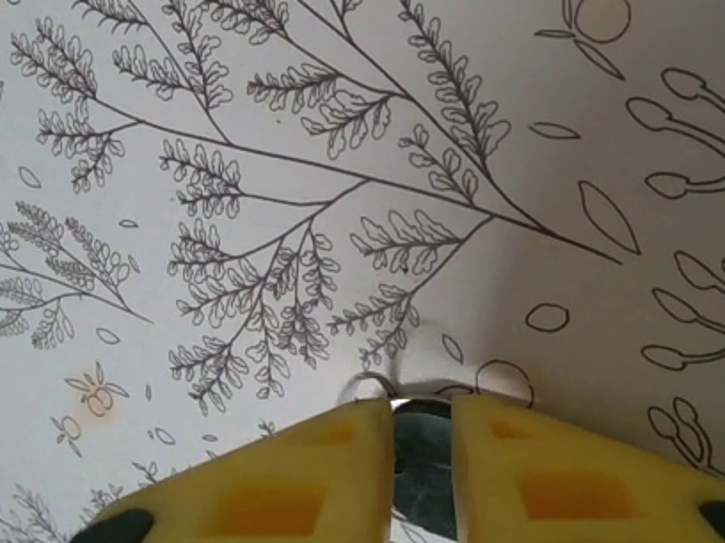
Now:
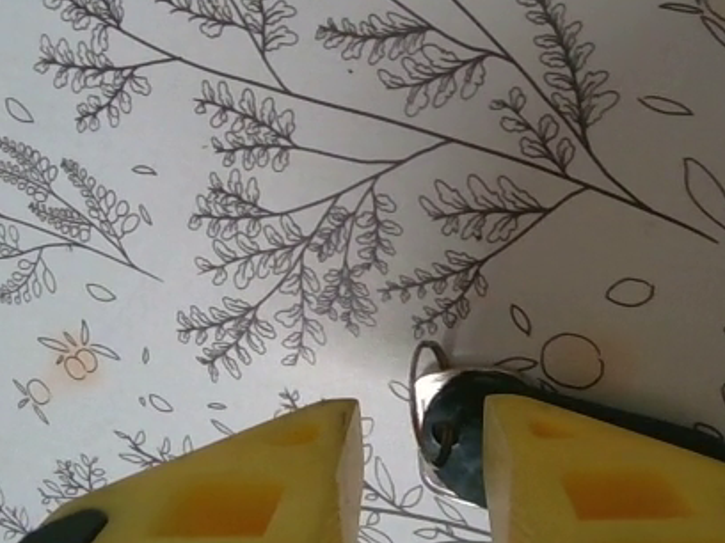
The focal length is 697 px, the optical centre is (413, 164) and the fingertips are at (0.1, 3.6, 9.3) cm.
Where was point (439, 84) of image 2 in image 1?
[353, 127]
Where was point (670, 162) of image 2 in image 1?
[566, 186]
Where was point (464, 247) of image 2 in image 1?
[394, 280]
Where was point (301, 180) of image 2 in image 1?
[251, 224]
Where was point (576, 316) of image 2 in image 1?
[502, 343]
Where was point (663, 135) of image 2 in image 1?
[556, 160]
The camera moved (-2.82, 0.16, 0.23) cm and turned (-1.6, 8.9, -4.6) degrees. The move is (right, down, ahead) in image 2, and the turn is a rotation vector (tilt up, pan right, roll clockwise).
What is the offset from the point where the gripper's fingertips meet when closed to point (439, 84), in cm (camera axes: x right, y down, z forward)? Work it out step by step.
Same point in image 1: (353, 127)
Lens distortion: small
Without the rotation = (353, 127) rotated by (1.6, -8.9, 4.6) degrees = (246, 97)
Parallax in x = 246 − 439 = -193 px
Pixels from centre = 246 − 413 = -167 px
Depth = (focal length × move right − pixels from centre × move ahead) ÷ parallax = (697 × (-2.82) − (-167) × 0.23) ÷ (-193) = (-1965.54 − (-38.41)) ÷ (-193) = -1927.13 ÷ (-193) = 10.0 cm
Right of the camera = (x − centre x) × depth ÷ focal length = (439 − 413) × 10.0 ÷ 697 = 0.4 cm
Down from the camera = (y − centre y) × depth ÷ focal length = (84 − 164) × 10.0 ÷ 697 = -1.1 cm
From the fingertips = (right, down, depth) − fingertips = (0.4, -1.1, 10.0) − (0.1, 3.6, 9.3) = (0.3, -4.7, 0.7) cm
Between the fingers? no
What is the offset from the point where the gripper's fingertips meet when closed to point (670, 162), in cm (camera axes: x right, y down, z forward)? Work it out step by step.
Same point in image 1: (566, 186)
Lens distortion: small
Without the rotation = (566, 186) rotated by (1.6, -8.9, 4.6) degrees = (454, 174)
Parallax in x = 454 − 670 = -216 px
Pixels from centre = 454 − 413 = 41 px
Depth = (focal length × move right − pixels from centre × move ahead) ÷ parallax = (697 × (-2.82) − 41 × 0.23) ÷ (-216) = (-1965.54 − 9.43) ÷ (-216) = -1974.97 ÷ (-216) = 9.1 cm
Right of the camera = (x − centre x) × depth ÷ focal length = (670 − 413) × 9.1 ÷ 697 = 3.4 cm
Down from the camera = (y − centre y) × depth ÷ focal length = (162 − 164) × 9.1 ÷ 697 = 0.0 cm
From the fingertips = (right, down, depth) − fingertips = (3.4, 0.0, 9.1) − (0.1, 3.6, 9.3) = (3.3, -3.6, -0.2) cm
Between the fingers? no
